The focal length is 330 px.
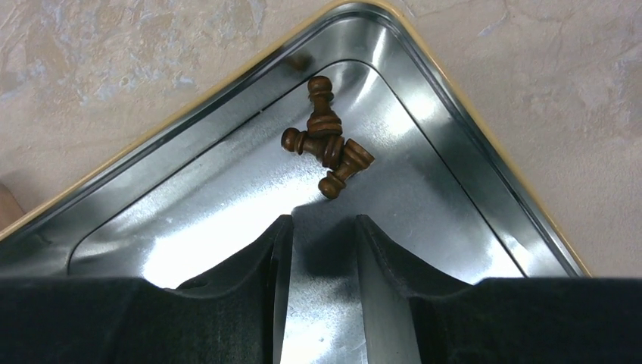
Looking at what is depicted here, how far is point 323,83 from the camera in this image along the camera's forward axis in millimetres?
148

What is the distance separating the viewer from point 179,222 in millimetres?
159

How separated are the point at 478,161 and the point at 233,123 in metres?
0.105

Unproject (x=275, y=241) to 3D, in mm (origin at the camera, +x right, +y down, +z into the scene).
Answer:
(-17, 18, 107)

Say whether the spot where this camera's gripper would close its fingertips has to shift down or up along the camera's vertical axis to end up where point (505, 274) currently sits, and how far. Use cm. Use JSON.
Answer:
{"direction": "down", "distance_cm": 2.7}

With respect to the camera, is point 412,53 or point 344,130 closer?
point 412,53

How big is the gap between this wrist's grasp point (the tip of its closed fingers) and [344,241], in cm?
1.8

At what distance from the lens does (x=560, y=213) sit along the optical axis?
161mm

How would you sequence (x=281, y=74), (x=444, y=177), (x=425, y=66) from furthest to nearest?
1. (x=444, y=177)
2. (x=281, y=74)
3. (x=425, y=66)

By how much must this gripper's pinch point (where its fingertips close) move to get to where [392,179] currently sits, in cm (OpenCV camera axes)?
(3.3, -1.9, 0.9)

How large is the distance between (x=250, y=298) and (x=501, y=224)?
121mm

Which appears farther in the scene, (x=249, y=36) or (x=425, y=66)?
(x=249, y=36)

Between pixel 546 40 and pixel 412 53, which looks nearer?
pixel 412 53

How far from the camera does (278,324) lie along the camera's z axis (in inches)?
3.98

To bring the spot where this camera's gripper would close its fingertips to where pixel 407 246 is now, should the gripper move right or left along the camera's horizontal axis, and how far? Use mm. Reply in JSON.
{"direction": "right", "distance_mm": 41}

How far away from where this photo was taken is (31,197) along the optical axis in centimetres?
16.2

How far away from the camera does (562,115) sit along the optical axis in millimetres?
163

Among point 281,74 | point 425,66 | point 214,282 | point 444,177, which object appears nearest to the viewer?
point 214,282

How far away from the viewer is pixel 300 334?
15.8 cm

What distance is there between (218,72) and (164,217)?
0.076 m

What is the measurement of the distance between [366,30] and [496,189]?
78mm

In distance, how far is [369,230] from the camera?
4.72 inches

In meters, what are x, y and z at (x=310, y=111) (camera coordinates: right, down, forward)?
(-0.008, -0.037, 0.160)

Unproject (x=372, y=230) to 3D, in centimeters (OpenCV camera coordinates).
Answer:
(1.6, 1.5, 12.0)

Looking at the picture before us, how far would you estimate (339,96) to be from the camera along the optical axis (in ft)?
0.524

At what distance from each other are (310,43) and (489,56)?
98mm

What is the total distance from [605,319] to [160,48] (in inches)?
7.57
